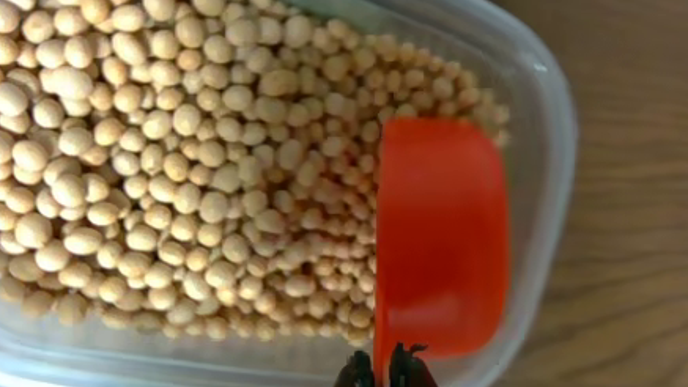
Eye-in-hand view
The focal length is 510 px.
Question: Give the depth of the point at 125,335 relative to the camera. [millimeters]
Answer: 130 mm

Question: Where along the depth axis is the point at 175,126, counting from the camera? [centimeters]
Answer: 13.0 cm

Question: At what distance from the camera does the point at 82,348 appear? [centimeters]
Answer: 12.3 cm

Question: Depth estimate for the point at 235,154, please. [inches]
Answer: 5.3 in

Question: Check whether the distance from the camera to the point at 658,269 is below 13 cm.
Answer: No

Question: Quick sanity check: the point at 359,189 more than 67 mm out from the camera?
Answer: Yes

